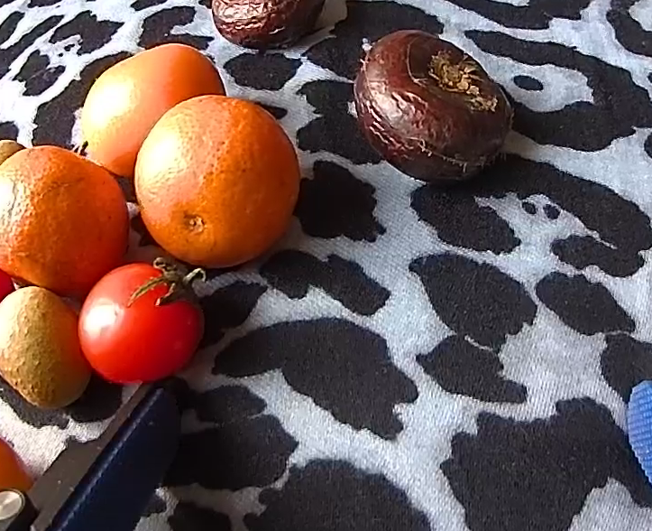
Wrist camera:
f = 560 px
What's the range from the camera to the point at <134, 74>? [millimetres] About 138 mm
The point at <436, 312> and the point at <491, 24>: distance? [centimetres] About 11.2 cm
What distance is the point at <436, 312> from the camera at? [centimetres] About 12.2 cm
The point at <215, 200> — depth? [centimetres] About 11.5 cm
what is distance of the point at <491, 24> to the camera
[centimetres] About 17.4 cm
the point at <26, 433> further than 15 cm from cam Nope
